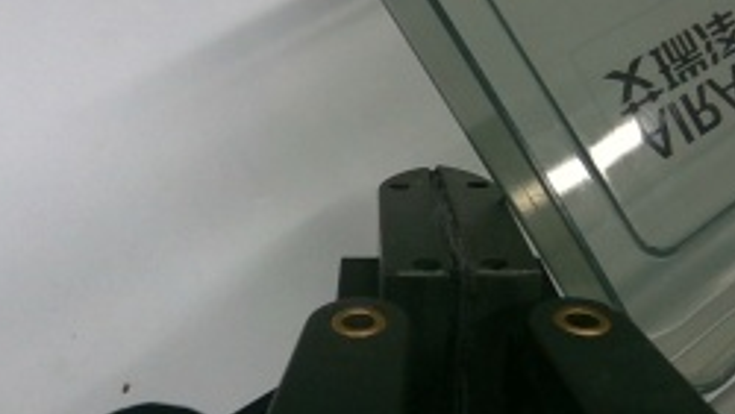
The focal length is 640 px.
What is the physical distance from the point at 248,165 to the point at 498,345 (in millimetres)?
67

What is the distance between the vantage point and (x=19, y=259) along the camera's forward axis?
12.1cm

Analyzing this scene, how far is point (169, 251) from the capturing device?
0.400 feet

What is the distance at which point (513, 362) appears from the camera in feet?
0.27

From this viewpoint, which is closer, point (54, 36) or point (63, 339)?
point (63, 339)

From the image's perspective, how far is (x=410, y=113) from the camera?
133mm

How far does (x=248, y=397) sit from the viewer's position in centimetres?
11.1

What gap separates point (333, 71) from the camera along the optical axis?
0.454 feet

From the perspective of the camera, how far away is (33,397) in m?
0.11

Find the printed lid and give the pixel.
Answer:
[707, 74]

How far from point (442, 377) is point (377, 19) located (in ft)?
0.29

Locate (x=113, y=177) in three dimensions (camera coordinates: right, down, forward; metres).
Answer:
(-0.050, -0.006, 0.128)

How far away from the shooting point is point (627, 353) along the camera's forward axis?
7.0cm

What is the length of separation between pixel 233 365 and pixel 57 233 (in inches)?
1.71

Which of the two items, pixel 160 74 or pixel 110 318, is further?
pixel 160 74

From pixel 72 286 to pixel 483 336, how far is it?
0.08 metres

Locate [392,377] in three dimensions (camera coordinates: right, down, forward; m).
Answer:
(0.003, 0.018, 0.066)

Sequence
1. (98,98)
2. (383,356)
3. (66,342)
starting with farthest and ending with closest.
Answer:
(98,98), (66,342), (383,356)
